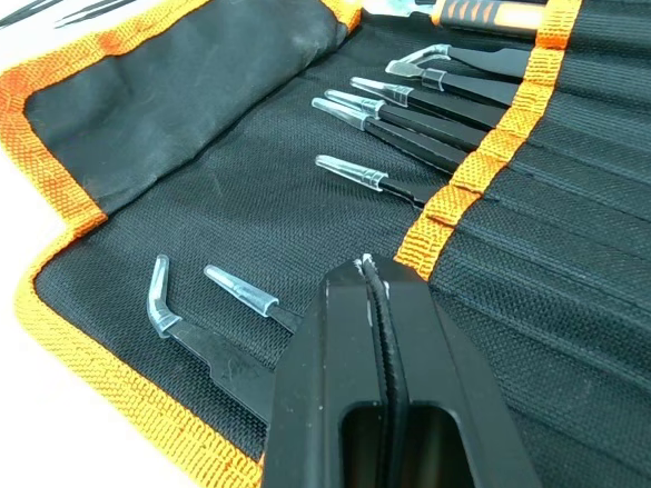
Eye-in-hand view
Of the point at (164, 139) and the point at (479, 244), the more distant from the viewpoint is the point at (164, 139).
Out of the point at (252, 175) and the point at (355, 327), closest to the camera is the point at (355, 327).
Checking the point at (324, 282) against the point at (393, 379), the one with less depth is the point at (393, 379).
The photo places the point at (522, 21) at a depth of 14.5 centimeters.
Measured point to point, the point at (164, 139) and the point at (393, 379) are 12.1 centimeters apart.
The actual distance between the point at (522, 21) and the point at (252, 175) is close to 10.4 centimeters.
